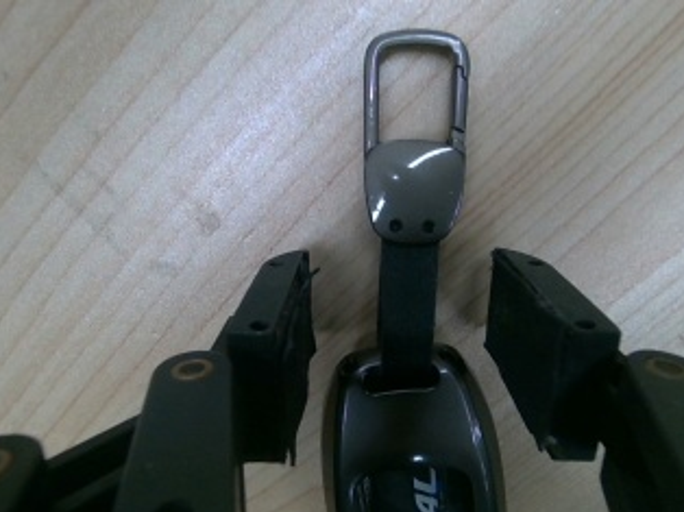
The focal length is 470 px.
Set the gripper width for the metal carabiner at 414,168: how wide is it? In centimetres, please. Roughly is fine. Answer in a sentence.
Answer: The real width of the metal carabiner at 414,168 is roughly 2 centimetres.
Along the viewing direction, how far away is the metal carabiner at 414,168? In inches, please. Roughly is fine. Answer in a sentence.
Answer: From the lens, the metal carabiner at 414,168 is about 3 inches away.
